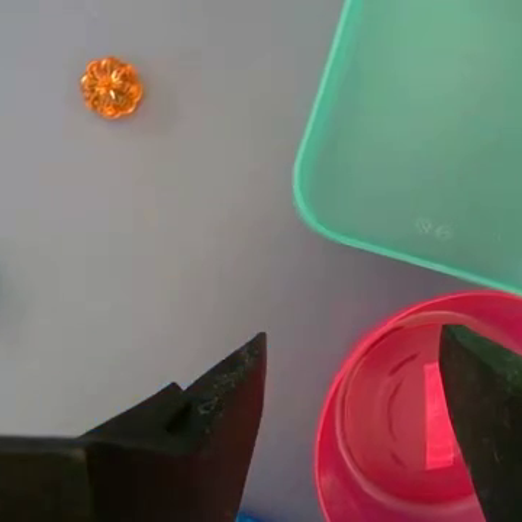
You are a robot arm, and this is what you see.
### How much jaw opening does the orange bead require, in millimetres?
roughly 23 millimetres

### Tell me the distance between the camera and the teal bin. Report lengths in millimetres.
roughly 212 millimetres

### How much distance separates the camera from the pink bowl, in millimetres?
roughly 209 millimetres

